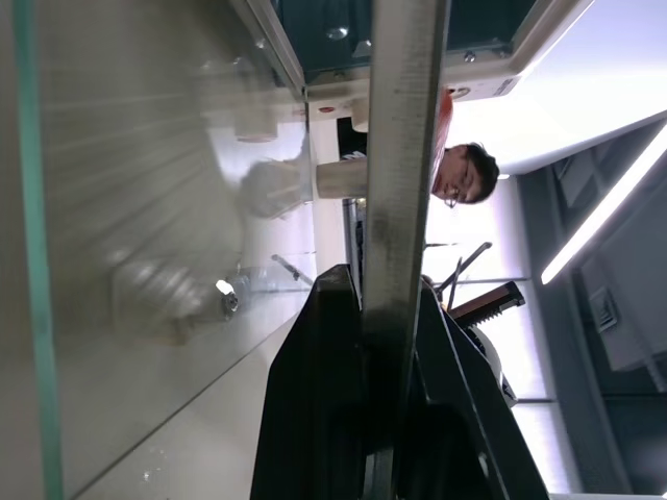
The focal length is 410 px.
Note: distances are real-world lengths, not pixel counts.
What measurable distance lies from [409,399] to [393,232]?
0.026m

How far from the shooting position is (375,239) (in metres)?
0.059

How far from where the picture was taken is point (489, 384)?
63 millimetres

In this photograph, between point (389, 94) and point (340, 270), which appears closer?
point (389, 94)

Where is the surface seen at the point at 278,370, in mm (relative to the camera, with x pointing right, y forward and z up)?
(-9, 65, -19)

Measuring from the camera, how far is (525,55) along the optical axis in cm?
26.9

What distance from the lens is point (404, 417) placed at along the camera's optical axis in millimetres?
63

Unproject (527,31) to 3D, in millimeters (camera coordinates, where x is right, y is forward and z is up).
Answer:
(124, 259, 140)

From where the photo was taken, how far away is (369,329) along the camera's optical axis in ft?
0.206

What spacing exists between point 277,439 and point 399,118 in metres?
0.048

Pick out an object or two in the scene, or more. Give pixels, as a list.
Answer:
- person [465,171]

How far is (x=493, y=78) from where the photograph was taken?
0.942 ft

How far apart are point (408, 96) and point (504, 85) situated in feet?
0.950

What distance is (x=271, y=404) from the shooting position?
0.061 m

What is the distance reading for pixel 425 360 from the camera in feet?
0.205

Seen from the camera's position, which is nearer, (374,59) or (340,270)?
(374,59)
